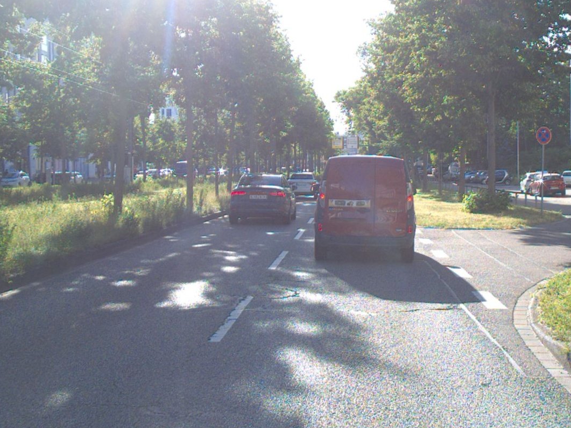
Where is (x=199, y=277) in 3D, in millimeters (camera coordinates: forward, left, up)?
(12530, 1205, -850)

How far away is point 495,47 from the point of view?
2809 cm

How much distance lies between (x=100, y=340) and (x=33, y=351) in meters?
0.63

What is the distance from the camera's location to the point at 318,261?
1465 cm

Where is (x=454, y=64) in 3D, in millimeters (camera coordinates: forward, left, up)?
(29405, -5812, 4894)

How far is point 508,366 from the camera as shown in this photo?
22.7 feet

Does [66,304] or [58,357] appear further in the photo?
[66,304]

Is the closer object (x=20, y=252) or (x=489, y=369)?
(x=489, y=369)

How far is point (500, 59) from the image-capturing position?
3037 centimetres

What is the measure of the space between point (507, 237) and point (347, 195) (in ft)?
24.3

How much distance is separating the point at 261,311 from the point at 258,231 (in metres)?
11.9

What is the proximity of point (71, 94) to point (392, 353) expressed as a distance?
46.5m

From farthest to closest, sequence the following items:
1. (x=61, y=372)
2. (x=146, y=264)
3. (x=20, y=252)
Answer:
(x=146, y=264)
(x=20, y=252)
(x=61, y=372)

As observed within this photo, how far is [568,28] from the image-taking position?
29.9 metres

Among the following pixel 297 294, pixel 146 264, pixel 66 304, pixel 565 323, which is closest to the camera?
pixel 565 323

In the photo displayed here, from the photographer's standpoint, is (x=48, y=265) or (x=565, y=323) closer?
(x=565, y=323)

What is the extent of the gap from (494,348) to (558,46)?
80.7 feet

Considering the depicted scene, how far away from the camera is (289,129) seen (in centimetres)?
7061

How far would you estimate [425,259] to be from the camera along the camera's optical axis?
50.4 feet

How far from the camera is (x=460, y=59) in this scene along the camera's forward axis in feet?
96.1

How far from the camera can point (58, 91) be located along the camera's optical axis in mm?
51505

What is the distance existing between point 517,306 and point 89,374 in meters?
5.27

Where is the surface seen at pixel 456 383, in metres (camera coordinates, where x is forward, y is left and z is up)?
(6.38, -1.26, -1.19)
